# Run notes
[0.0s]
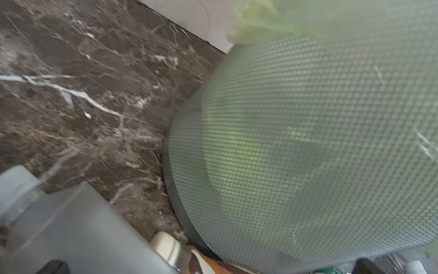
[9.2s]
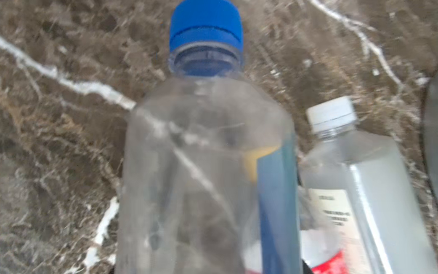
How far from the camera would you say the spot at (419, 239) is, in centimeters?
19.4 centimetres
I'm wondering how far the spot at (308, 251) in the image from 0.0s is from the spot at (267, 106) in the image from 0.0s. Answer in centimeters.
11.1 centimetres
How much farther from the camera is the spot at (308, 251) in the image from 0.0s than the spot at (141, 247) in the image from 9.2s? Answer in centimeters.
15.6 centimetres
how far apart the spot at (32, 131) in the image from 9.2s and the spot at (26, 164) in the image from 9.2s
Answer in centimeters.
1.8 centimetres
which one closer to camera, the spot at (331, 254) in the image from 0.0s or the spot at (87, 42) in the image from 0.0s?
The spot at (331, 254) in the image from 0.0s
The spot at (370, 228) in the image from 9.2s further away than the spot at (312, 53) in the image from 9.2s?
No
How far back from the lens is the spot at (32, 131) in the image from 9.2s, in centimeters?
16.1 centimetres
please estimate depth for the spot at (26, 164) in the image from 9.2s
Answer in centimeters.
15.9 centimetres
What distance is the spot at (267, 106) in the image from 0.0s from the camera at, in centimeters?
19.7 centimetres
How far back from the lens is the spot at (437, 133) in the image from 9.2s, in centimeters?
28.1 centimetres
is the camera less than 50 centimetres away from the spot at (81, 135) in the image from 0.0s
Yes
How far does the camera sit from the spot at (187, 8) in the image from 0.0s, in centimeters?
47.9 centimetres
